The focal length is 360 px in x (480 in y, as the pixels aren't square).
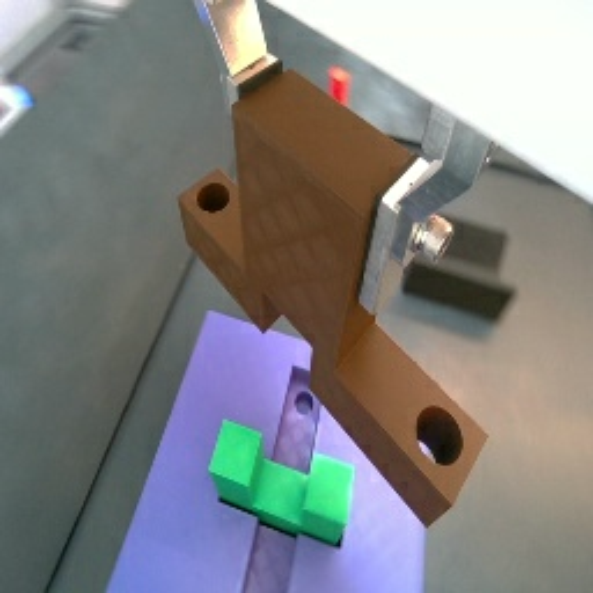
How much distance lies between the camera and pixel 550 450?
0.37 meters

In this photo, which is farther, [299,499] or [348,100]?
[348,100]

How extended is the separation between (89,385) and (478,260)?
1.551 ft

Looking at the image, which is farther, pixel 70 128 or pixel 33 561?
pixel 70 128

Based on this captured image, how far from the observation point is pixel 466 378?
0.41 meters

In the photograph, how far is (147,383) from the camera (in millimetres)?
404

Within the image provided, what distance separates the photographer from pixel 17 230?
33.1 centimetres

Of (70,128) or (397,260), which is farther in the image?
(70,128)

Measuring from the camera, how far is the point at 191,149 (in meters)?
0.50

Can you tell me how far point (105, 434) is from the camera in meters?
0.36

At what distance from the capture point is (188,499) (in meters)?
0.30

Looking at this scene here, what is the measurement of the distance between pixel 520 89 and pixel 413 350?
0.39 metres

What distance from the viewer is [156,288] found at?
432 mm

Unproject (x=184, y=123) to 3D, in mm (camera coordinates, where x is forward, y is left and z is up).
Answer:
(497, 145, 181)

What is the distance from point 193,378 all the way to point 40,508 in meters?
0.15

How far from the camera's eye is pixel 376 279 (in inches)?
5.12

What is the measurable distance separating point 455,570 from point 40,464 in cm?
37.8

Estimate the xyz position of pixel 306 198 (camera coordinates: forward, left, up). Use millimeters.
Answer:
(129, -6, 27)

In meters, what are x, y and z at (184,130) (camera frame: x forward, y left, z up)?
(0.496, 0.145, 0.173)

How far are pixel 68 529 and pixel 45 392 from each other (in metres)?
0.10

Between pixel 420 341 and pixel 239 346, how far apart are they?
0.708 feet

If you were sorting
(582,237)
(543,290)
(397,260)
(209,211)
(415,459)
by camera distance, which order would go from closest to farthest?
1. (397,260)
2. (415,459)
3. (209,211)
4. (543,290)
5. (582,237)

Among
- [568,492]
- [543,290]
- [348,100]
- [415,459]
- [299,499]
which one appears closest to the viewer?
[415,459]
